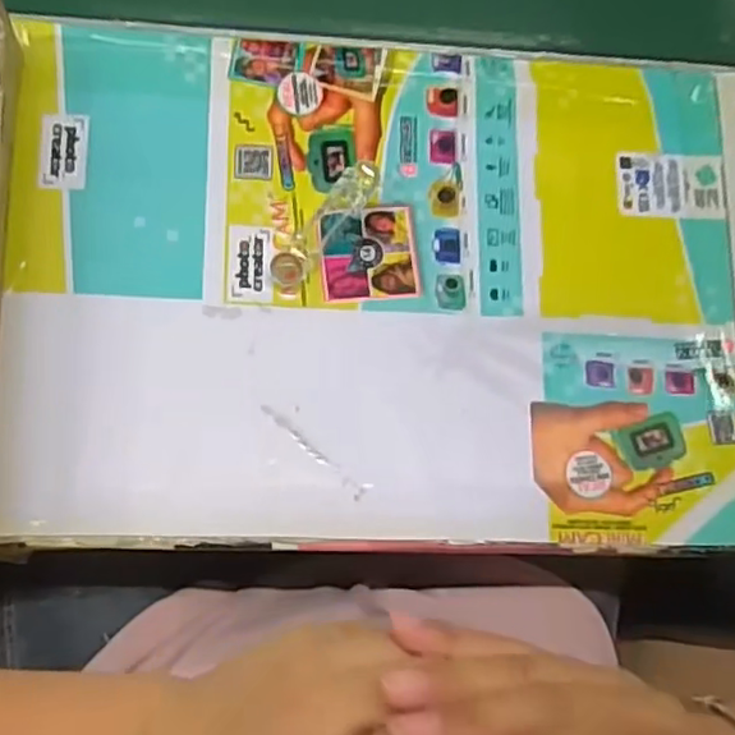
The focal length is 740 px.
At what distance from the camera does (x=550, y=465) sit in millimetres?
457

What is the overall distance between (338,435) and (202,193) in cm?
17.5

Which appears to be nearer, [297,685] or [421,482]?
[297,685]

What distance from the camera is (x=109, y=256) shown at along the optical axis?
45.5cm

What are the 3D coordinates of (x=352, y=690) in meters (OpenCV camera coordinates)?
(-0.005, 0.109, 0.237)

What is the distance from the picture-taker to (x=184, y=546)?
1.361 feet

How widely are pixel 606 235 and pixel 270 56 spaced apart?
249mm

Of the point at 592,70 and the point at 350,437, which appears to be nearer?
the point at 350,437

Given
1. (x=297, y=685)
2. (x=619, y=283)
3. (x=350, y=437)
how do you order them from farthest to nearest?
1. (x=619, y=283)
2. (x=350, y=437)
3. (x=297, y=685)

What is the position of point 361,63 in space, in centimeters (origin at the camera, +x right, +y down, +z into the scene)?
(-0.6, -19.7, 51.6)

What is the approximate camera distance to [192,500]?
1.390 ft

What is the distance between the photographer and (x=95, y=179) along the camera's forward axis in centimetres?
46.7

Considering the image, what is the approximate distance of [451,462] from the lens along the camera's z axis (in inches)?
17.83

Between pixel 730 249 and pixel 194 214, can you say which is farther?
pixel 730 249

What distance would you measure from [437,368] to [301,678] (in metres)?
0.256

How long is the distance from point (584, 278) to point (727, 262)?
0.098 m

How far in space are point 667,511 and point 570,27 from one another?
0.669m

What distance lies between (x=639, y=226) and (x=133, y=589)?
0.432 meters

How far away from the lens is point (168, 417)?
1.421ft

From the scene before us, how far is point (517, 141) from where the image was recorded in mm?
519

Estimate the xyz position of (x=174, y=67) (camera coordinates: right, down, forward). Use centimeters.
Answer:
(-12.6, -19.1, 49.6)

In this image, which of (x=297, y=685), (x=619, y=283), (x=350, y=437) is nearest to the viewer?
(x=297, y=685)

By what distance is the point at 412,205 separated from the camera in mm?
498
